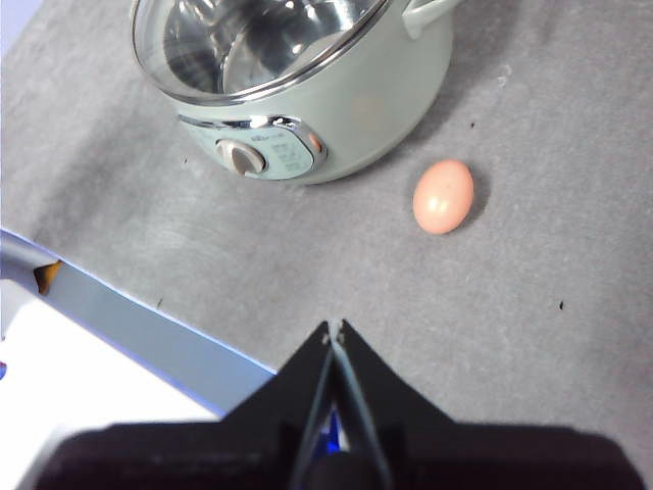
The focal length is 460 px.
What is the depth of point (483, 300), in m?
0.335
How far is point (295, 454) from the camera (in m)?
0.070
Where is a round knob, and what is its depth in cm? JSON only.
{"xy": [241, 158], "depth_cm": 35.3}
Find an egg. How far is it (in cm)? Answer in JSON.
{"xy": [443, 196], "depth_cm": 33.6}
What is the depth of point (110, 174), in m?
0.545
